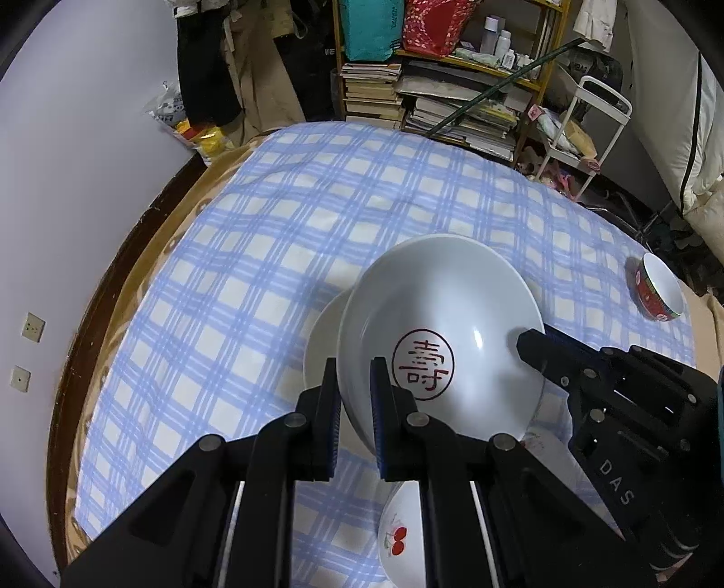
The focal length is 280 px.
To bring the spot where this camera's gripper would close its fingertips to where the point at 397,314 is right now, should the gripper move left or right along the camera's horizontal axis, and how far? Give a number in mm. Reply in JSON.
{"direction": "right", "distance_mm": 21}

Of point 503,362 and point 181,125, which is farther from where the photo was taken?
point 181,125

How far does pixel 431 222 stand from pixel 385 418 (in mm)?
266

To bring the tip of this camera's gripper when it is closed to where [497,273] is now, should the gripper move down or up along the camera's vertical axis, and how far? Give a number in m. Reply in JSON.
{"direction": "up", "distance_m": 0.046}

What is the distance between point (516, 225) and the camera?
0.298 metres

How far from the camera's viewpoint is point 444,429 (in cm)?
7.3

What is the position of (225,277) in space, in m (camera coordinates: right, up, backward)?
(-0.145, 0.018, -0.281)

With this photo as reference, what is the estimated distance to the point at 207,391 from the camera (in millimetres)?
230

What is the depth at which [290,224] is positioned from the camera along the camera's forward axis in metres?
0.301

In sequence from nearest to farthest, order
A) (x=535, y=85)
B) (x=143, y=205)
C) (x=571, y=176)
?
(x=535, y=85), (x=143, y=205), (x=571, y=176)

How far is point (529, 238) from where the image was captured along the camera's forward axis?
29.3 centimetres

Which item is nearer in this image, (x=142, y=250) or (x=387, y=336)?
(x=387, y=336)

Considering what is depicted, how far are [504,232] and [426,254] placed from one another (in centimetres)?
21.6

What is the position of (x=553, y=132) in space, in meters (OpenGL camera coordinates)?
(0.575, 0.476, -0.567)

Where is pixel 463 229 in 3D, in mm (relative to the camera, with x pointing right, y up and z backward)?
(122, 76, -303)

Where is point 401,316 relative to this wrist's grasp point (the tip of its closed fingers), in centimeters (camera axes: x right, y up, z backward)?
(2.4, 2.3, -2.2)

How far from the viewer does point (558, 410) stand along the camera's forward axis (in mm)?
212

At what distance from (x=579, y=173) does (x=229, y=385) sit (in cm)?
154.8

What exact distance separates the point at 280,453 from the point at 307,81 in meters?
1.097

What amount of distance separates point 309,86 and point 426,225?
0.880 metres

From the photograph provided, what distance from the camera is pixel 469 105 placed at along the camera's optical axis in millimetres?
673

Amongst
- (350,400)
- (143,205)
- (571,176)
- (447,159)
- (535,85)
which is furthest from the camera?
(571,176)

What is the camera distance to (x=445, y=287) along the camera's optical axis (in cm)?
15.2

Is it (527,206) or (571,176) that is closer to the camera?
(527,206)

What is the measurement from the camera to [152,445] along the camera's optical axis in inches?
7.87

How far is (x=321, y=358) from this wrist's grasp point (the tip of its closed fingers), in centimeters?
6.0

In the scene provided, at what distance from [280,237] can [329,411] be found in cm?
24.1
